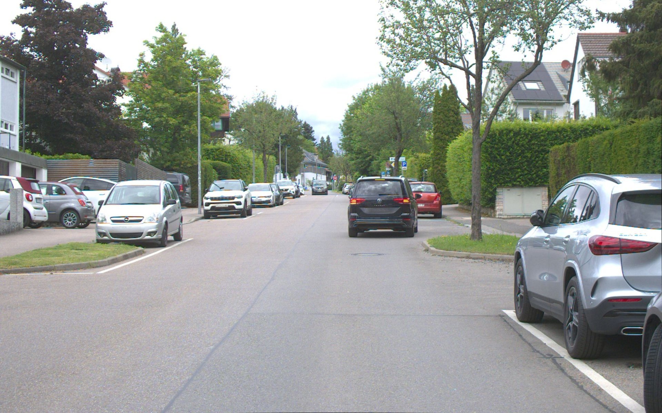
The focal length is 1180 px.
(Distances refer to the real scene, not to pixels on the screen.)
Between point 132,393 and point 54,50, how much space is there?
5732cm

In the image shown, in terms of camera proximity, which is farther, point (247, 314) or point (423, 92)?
point (423, 92)

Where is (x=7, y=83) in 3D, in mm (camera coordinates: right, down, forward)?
(-14973, -5507, 55007)

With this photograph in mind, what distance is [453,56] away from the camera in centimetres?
2673

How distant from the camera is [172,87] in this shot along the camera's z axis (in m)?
68.0

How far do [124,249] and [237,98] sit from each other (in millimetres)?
46210

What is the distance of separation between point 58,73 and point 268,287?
1976 inches

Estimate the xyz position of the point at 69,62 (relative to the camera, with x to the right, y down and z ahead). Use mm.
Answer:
(-14290, -7671, 65213)

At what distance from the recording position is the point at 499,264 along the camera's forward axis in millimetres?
21480

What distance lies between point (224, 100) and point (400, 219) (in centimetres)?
4120

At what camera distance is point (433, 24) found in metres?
24.4

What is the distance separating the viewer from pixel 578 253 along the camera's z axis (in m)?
10.2

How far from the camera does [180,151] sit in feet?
226

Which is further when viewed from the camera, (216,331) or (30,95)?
(30,95)

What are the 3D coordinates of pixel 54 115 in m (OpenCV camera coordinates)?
(-14.55, -4.60, 62.78)

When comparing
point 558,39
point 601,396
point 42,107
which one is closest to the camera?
point 601,396

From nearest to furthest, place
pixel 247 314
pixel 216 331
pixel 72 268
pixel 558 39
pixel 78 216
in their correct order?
pixel 216 331 → pixel 247 314 → pixel 72 268 → pixel 558 39 → pixel 78 216

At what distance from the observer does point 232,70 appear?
2747 inches

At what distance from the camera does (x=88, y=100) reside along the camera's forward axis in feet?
210

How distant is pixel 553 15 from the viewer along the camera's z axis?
24.4 metres

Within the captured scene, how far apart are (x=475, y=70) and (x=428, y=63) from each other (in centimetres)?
112

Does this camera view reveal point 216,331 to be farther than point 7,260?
No

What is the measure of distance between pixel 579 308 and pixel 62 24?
191 ft
